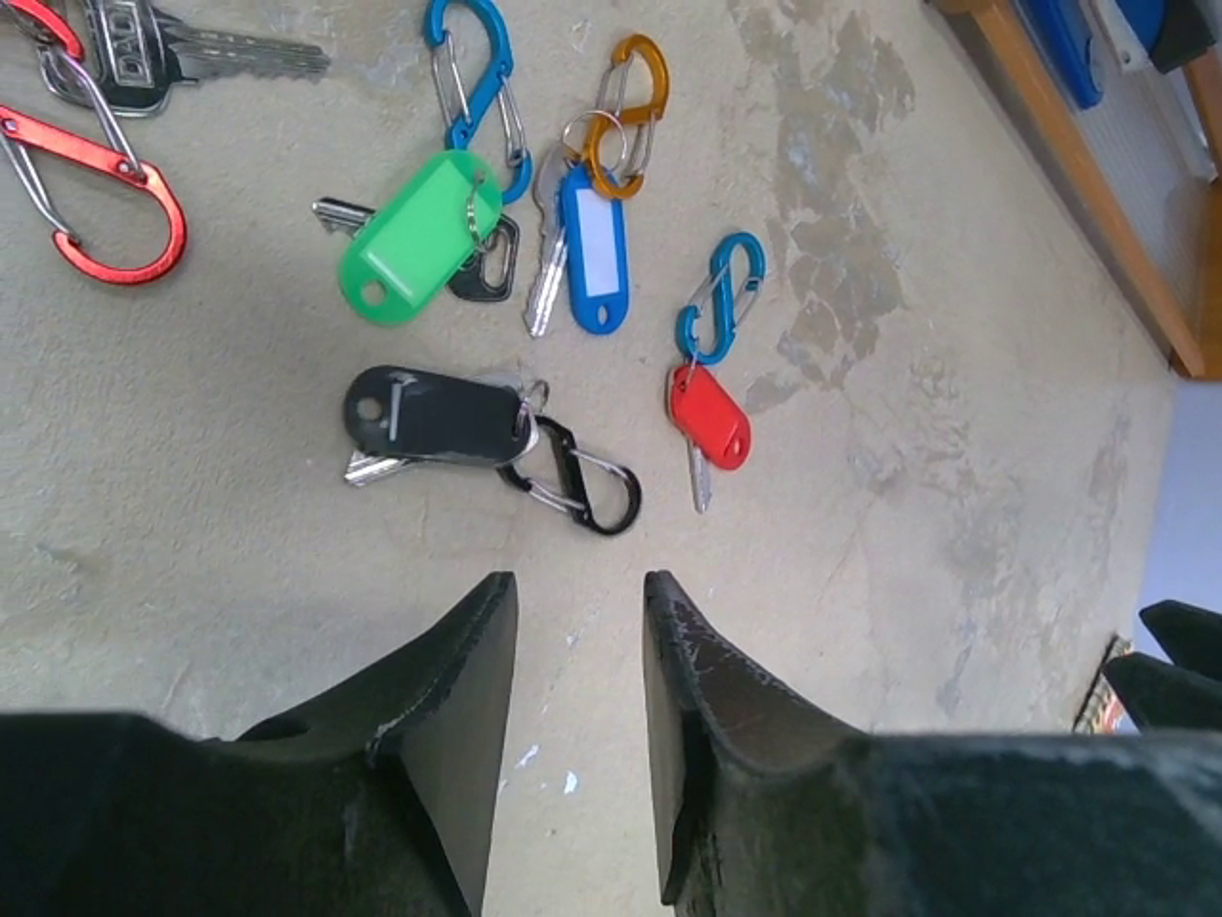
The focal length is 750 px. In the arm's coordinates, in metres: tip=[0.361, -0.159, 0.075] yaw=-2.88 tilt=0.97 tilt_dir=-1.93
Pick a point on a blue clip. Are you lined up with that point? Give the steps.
Blue clip: pixel (732, 306)
Where the gripper would land if lowered vertically: (432, 542)
Error right in the picture ≈ 0.107 m
Error up in the picture ≈ 0.069 m
Picture right, in the arm's axes = (cos(yaw), sin(yaw)) = (cos(-2.88), sin(-2.88)) = (-0.966, -0.259)
Picture up, in the arm's axes = (-sin(yaw), cos(yaw)) = (0.259, -0.966)
Move = error right · picture right + error up · picture up = 0.107 · (-0.966, -0.259) + 0.069 · (0.259, -0.966) = (-0.085, -0.094) m
Goal = tip + move = (0.361, -0.159) + (-0.085, -0.094) = (0.276, -0.253) m
Length of the move = √((-0.085)² + (-0.094)²) = 0.127 m
Lined up (within 0.02 m)? 0.127 ≥ 0.02, so no
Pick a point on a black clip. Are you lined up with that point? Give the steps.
Black clip: pixel (468, 285)
Where the gripper would land if lowered vertically: (432, 542)
Error right in the picture ≈ 0.010 m
Error up in the picture ≈ 0.067 m
Picture right, in the arm's axes = (cos(yaw), sin(yaw)) = (cos(-2.88), sin(-2.88)) = (-0.966, -0.259)
Picture up, in the arm's axes = (-sin(yaw), cos(yaw)) = (0.259, -0.966)
Move = error right · picture right + error up · picture up = 0.010 · (-0.966, -0.259) + 0.067 · (0.259, -0.966) = (0.008, -0.067) m
Goal = tip + move = (0.361, -0.159) + (0.008, -0.067) = (0.369, -0.226) m
Length of the move = √(0.008² + (-0.067)²) = 0.067 m
Lined up (within 0.02 m)? 0.067 ≥ 0.02, so no
